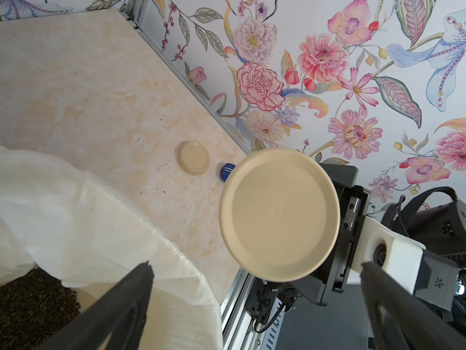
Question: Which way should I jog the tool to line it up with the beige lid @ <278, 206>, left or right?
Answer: Right.

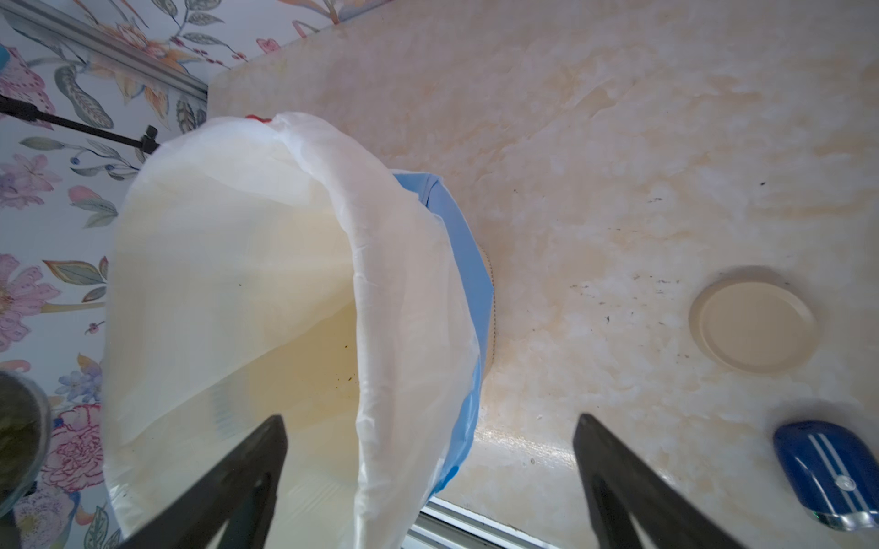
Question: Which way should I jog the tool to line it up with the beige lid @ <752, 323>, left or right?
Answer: Right.

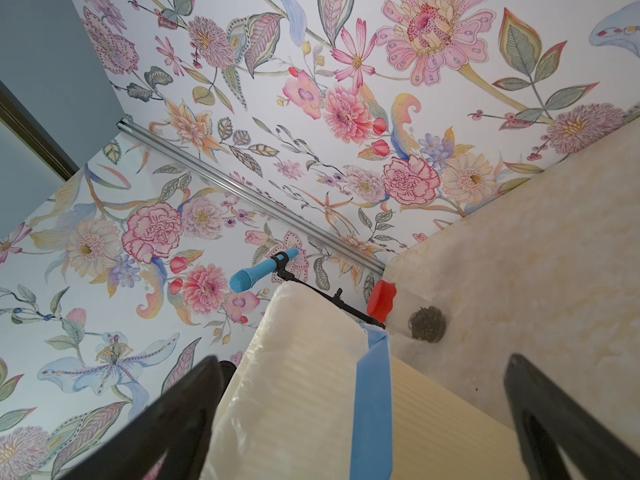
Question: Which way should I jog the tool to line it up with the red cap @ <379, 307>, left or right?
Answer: Right.

